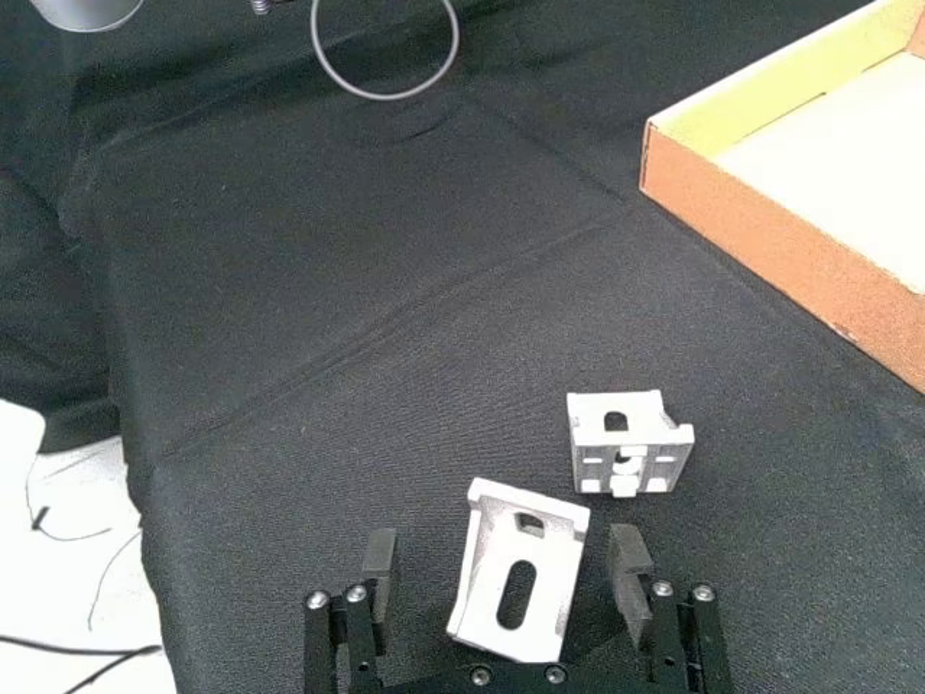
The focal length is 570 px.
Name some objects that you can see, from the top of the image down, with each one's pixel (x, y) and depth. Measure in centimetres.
1. orange cardboard box: [805, 164]; 28.6 cm
2. silver metal bracket: [626, 444]; 16.9 cm
3. silver metal bracket: [508, 525]; 18.0 cm

